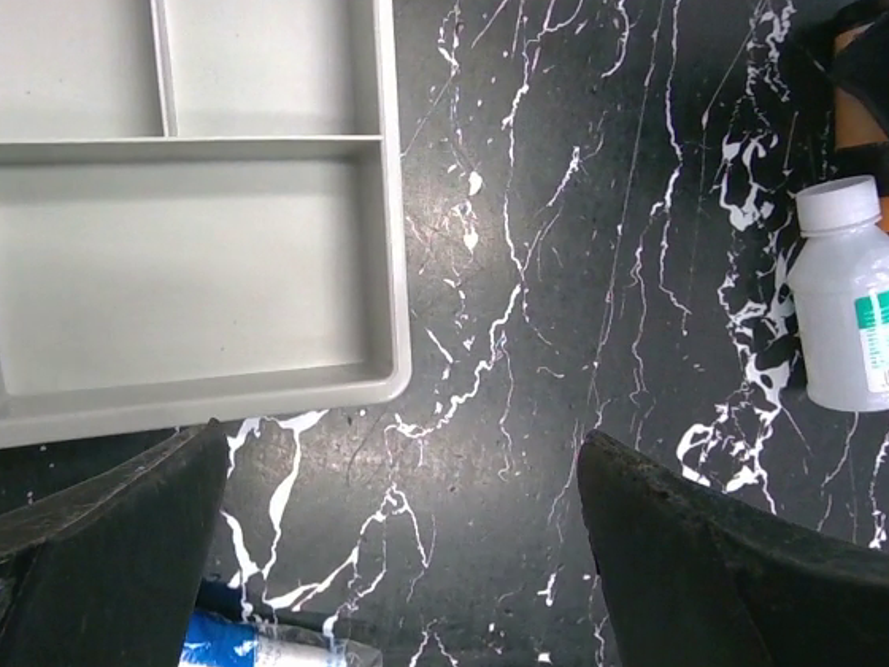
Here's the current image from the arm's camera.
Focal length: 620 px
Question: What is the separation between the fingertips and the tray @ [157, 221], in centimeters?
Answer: The fingertips are 12.8 cm from the tray @ [157, 221].

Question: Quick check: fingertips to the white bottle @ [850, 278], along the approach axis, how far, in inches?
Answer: 4.6 in more.

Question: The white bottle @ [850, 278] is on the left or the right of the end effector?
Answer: Right, I think.

